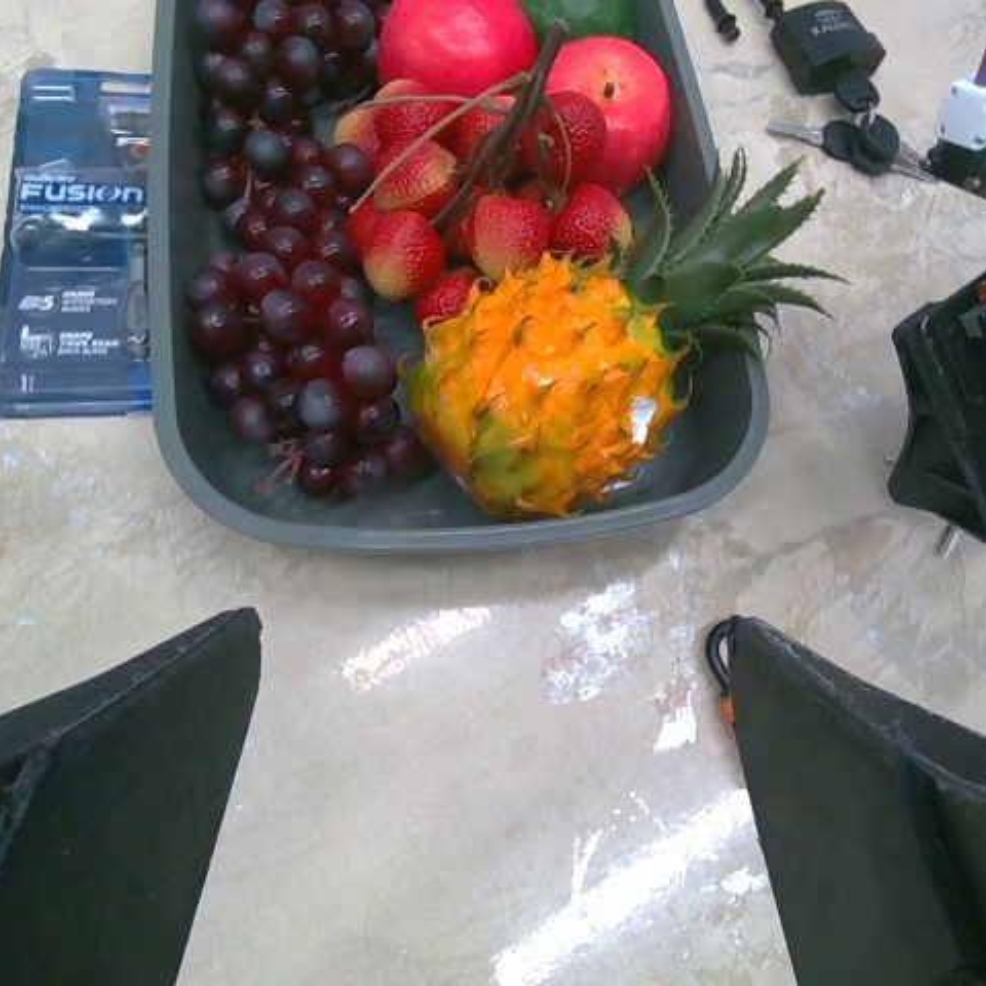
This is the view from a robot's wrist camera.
(1) How far off are the gripper fingertips from the grey tray at pixel (715, 436)?
[A] 25 centimeters [B] 44 centimeters
Solution: [A] 25 centimeters
(2) Should the TCP slide left or right to align with the blue razor pack at pixel (66, 354)?
[A] right [B] left
Solution: [B] left
(3) Along the viewing direction, how far away is the blue razor pack at pixel (66, 354)?
[A] 77 centimeters [B] 36 centimeters
Solution: [B] 36 centimeters
